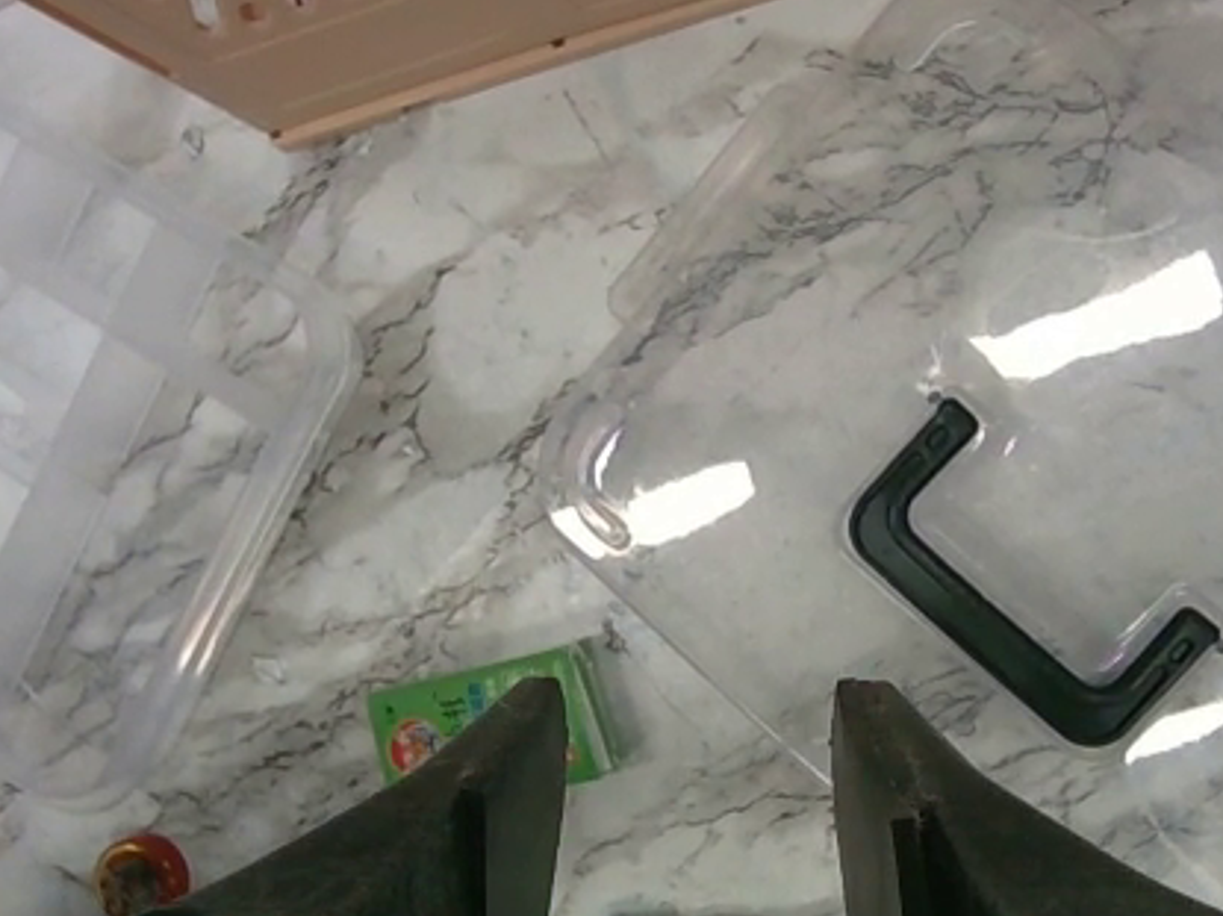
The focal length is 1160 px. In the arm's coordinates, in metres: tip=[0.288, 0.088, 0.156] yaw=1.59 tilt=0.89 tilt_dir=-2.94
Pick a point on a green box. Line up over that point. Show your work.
Green box: at (414, 717)
Where the gripper would land: (840, 627)
Error right in the image: about -0.103 m
Error up in the image: about -0.021 m
Image right, in the arm's axes = (cos(yaw), sin(yaw)) = (cos(1.59), sin(1.59)) = (-0.019, 1.000)
Image up, in the arm's axes = (-sin(yaw), cos(yaw)) = (-1.000, -0.019)
Move = error right * image right + error up * image up = -0.103 * (-0.019, 1.000) + (-0.021) * (-1.000, -0.019) = (0.023, -0.103) m
New position = tip + move = (0.288, 0.088) + (0.023, -0.103) = (0.311, -0.015) m
Length of the move = sqrt(0.023^2 + (-0.103)^2) = 0.106 m
Lined up already (within 0.02 m)? 0.106 >= 0.02, so no
